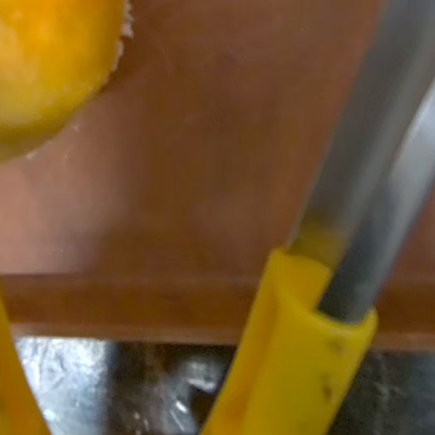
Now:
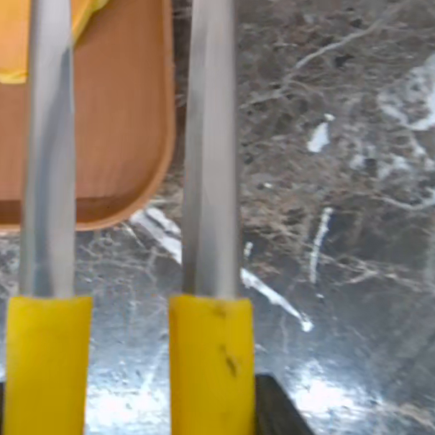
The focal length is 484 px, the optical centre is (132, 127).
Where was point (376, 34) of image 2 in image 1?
out of view
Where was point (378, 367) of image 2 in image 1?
out of view
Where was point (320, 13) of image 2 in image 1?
out of view
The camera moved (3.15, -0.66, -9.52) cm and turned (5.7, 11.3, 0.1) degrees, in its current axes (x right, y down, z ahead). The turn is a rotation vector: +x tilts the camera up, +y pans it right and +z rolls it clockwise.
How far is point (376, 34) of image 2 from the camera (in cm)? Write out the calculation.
Same point in image 1: out of view, so can't triangulate
Depth ≈ 18.7 cm
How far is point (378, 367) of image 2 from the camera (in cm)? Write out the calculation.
Same point in image 1: out of view, so can't triangulate
Depth ≈ 18.4 cm
